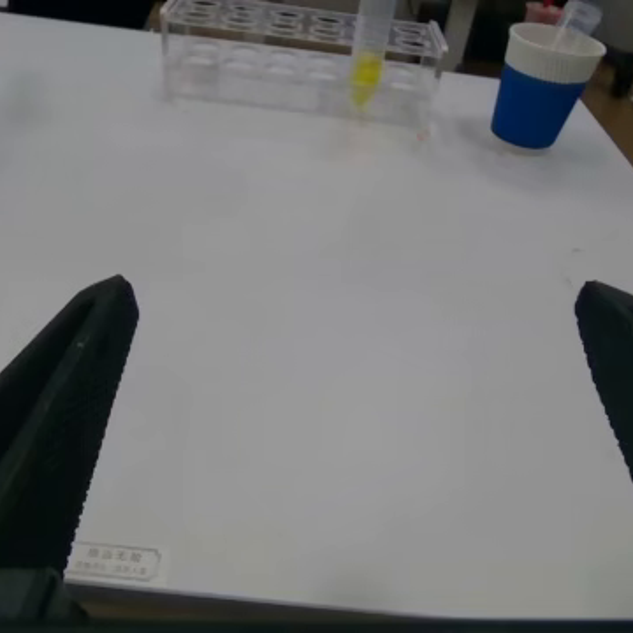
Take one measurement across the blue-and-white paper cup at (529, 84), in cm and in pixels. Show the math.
Actual size ~ 6.3 cm
Endpoints: (502, 79), (580, 95)
Size in the image = sqrt((580 - 502)**2 + (95 - 79)**2) = 80 px
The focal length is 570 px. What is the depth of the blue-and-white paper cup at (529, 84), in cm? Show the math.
Depth = focal length * actual size / size in the image = 570 * 6.3 / 80 = 44.9 cm
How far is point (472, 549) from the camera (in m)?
0.24
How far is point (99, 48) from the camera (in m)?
0.57
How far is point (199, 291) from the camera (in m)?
0.33
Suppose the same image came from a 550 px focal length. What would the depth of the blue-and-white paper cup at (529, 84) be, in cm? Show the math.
Depth = focal length * actual size / size in the image = 550 * 6.3 / 80 = 43.3 cm
